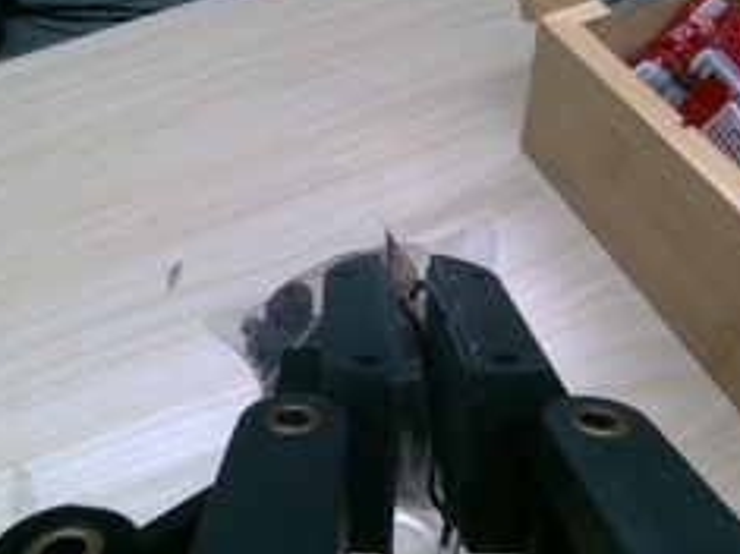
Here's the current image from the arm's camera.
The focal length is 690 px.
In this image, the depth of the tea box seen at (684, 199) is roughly 24.5 cm.
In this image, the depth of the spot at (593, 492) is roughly 6.2 cm.
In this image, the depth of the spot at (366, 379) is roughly 8.0 cm.
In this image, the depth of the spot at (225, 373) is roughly 28.5 cm.
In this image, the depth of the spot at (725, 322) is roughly 24.7 cm.
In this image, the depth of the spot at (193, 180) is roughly 35.3 cm.
